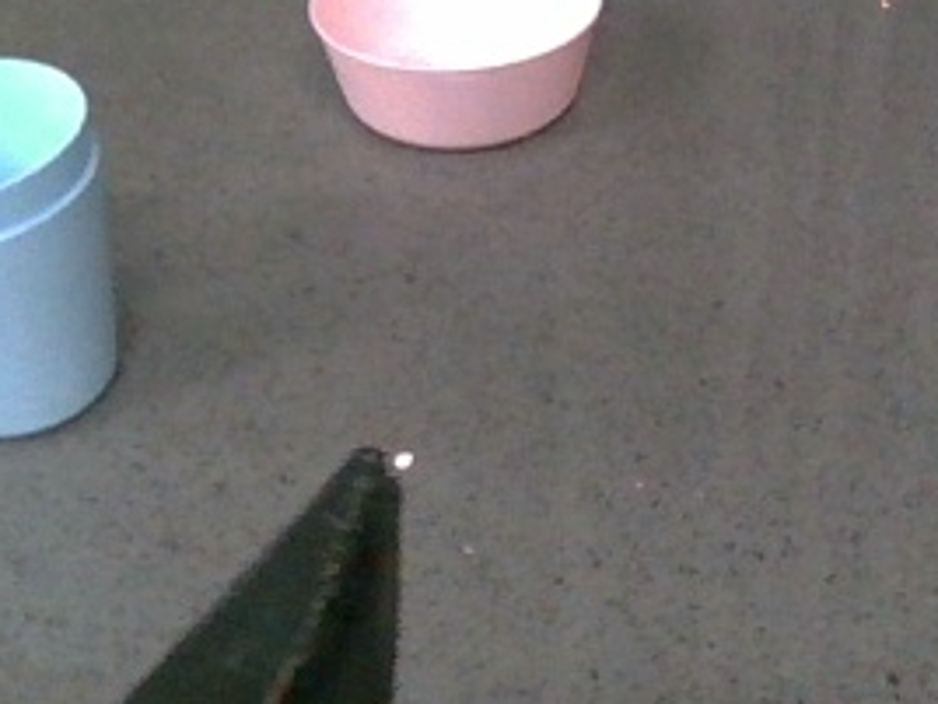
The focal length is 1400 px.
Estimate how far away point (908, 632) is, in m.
0.365
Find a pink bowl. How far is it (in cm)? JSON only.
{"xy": [453, 36], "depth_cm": 62.9}
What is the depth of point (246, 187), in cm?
54.1
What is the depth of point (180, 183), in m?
0.542
